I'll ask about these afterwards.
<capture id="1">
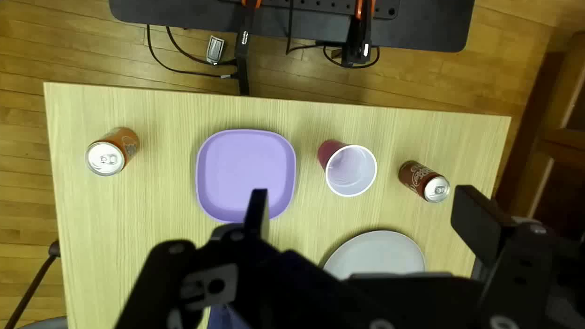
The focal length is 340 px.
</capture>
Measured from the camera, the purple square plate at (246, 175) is 668 millimeters away.
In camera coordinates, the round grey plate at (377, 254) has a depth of 778 millimeters.
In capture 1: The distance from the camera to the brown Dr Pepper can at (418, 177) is 665 millimeters.
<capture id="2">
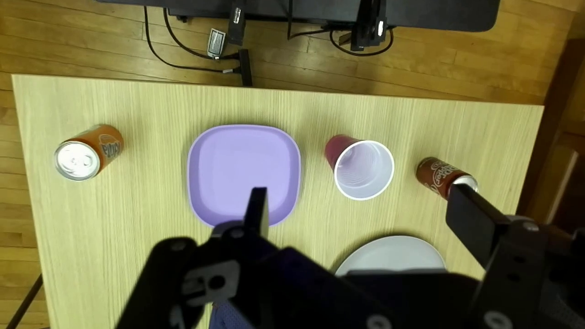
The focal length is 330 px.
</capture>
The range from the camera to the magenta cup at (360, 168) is 566 millimeters.
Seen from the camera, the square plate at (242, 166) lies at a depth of 573 millimeters.
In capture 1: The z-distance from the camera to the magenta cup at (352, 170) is 649 millimeters.
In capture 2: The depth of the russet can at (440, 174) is 574 millimeters.
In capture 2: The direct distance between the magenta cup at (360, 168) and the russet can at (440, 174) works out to 139 millimeters.
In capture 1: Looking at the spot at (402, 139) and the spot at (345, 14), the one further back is the spot at (402, 139).
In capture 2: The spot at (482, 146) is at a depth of 653 millimeters.
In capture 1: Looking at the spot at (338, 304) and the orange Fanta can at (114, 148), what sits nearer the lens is the spot at (338, 304).
